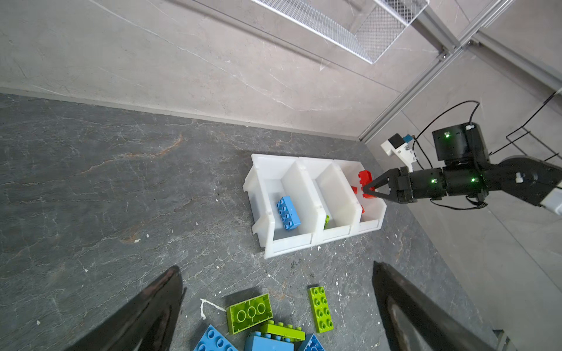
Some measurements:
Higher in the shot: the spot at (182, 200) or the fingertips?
The spot at (182, 200)

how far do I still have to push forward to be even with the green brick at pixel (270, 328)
~9.4 centimetres

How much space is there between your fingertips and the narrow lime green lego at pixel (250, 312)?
~26.2 centimetres

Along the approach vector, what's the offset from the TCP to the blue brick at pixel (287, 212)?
~27.3 centimetres

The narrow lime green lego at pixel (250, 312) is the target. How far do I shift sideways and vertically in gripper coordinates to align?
4.4 centimetres left, 23.3 centimetres down

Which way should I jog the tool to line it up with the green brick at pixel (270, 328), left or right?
Left

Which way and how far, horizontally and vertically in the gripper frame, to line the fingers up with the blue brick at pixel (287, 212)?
1.9 centimetres right, 18.4 centimetres down

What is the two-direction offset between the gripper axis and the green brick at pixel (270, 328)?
1.4 centimetres left, 23.5 centimetres down

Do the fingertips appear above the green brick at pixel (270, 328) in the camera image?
Yes

